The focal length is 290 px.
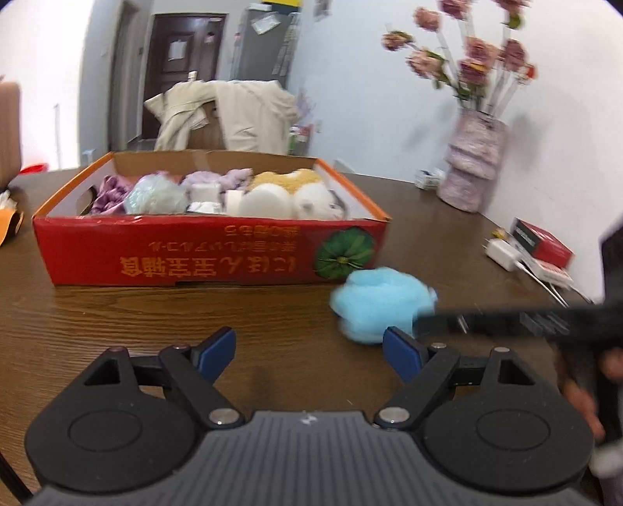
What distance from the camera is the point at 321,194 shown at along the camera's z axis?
1.090ft

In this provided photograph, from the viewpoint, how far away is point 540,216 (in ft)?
1.558

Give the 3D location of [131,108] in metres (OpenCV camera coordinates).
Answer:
(-2.467, -2.003, 3.097)

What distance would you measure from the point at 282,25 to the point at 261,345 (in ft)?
9.755

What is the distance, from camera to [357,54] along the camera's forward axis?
120.9 centimetres

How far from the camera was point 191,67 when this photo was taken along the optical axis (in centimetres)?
335.6

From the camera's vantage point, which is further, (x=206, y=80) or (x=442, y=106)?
(x=206, y=80)

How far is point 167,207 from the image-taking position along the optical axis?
0.781 feet

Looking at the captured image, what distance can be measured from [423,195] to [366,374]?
540mm

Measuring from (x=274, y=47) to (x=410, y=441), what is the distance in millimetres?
3011

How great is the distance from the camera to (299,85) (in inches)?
84.17

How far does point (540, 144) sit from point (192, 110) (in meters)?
1.045

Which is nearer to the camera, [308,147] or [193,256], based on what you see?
[193,256]

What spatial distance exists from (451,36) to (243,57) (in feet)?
7.514

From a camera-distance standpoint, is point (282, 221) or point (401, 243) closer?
point (282, 221)

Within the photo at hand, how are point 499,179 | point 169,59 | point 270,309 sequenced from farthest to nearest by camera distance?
point 169,59 > point 499,179 > point 270,309

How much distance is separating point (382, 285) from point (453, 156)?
49.7 cm

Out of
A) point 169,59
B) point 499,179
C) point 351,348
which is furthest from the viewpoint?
point 169,59

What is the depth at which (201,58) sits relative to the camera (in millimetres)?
3324

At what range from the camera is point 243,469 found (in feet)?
0.136

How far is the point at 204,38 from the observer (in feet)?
10.369

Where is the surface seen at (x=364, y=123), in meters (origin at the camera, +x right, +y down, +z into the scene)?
(0.238, -0.580, 1.199)

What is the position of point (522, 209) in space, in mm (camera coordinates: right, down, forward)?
(470, -99, 523)
